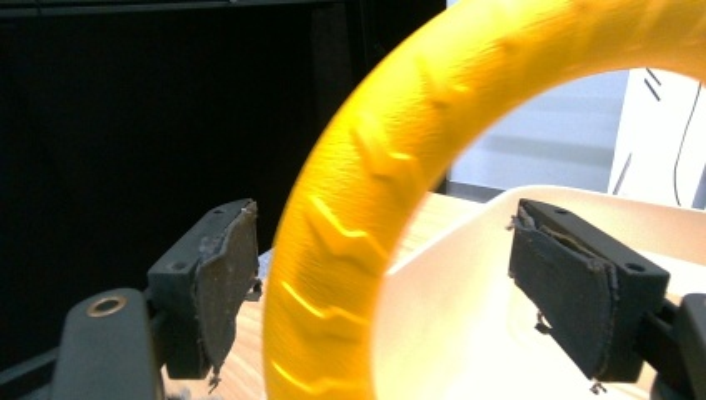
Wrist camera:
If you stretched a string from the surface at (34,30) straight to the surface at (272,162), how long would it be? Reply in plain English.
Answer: I'd say 707 millimetres.
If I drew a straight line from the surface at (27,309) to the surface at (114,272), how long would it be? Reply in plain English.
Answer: They're about 193 millimetres apart.
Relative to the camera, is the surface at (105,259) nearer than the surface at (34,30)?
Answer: No
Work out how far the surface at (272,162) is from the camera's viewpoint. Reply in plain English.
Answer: Its depth is about 1315 millimetres.
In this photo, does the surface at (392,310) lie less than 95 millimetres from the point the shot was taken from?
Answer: No
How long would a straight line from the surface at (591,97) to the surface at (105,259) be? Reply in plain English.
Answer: Estimated: 1790 millimetres.
